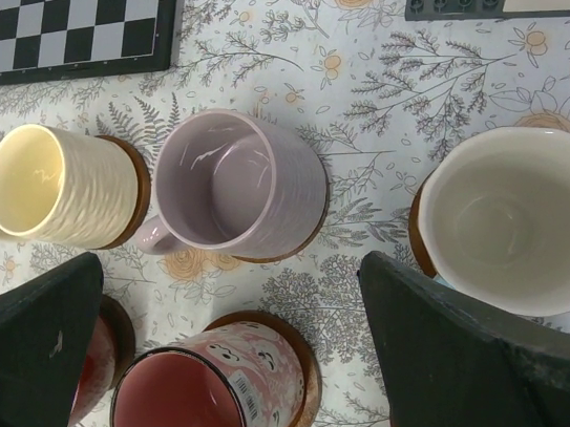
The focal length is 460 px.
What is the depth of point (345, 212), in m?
0.347
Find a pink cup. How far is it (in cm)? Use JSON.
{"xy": [208, 392], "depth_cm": 25.9}
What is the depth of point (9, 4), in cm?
49.6
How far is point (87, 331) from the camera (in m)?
0.134
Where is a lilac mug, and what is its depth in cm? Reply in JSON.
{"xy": [239, 180], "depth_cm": 38.2}
